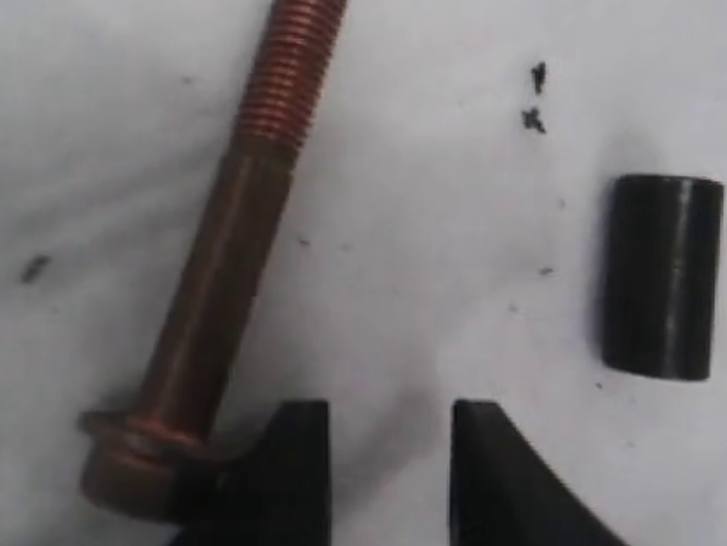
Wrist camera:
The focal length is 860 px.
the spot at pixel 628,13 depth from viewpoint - 151 mm
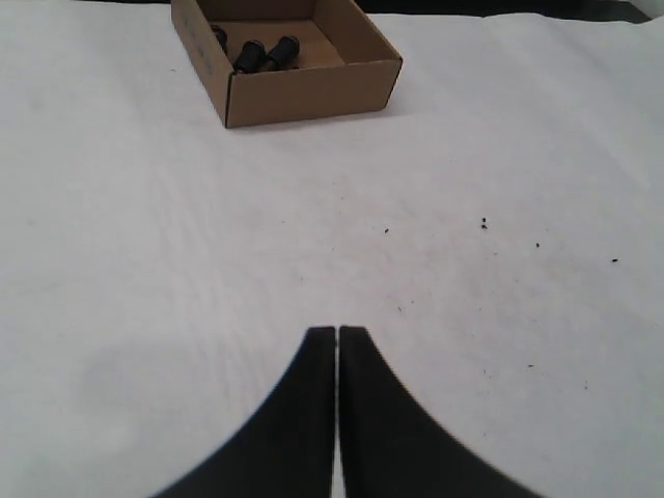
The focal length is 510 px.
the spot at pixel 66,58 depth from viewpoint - 394 mm
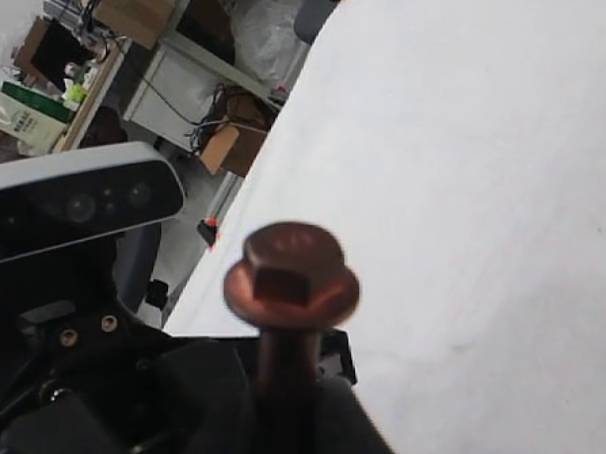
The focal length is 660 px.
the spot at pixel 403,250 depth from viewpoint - 388 mm
